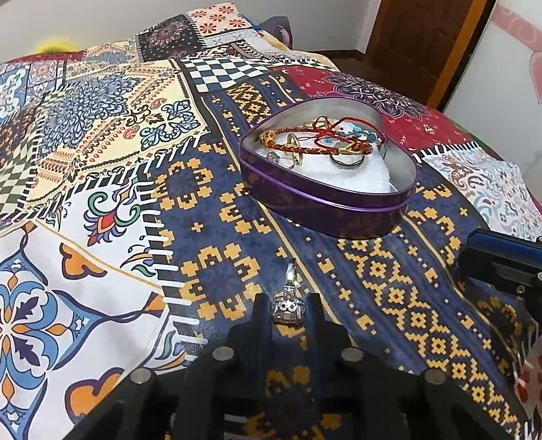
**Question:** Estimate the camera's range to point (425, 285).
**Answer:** ~12.6 cm.

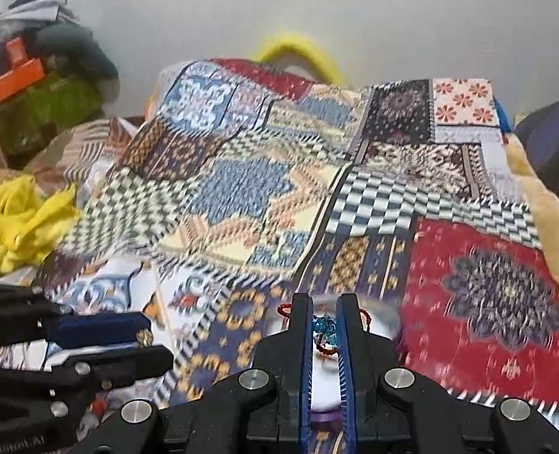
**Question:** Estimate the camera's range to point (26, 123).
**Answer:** ~135.7 cm.

